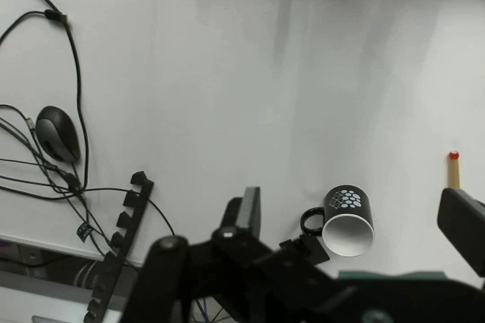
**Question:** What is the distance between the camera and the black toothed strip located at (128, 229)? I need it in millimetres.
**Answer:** Roughly 724 mm.

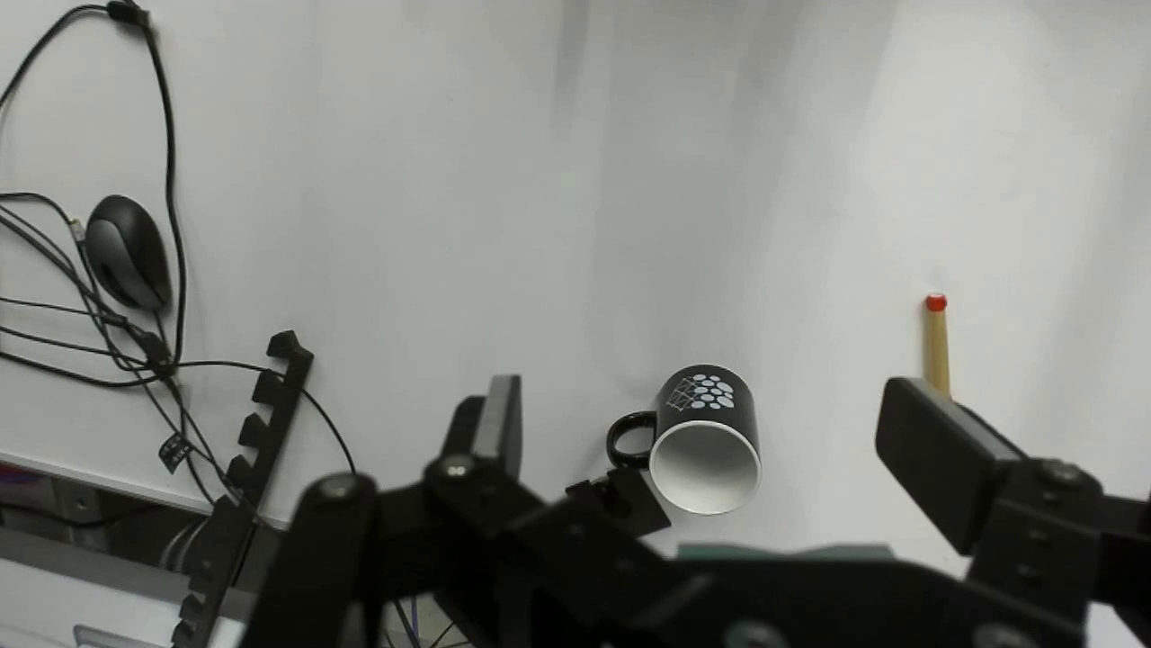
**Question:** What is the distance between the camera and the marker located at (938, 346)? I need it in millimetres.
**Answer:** Roughly 525 mm.

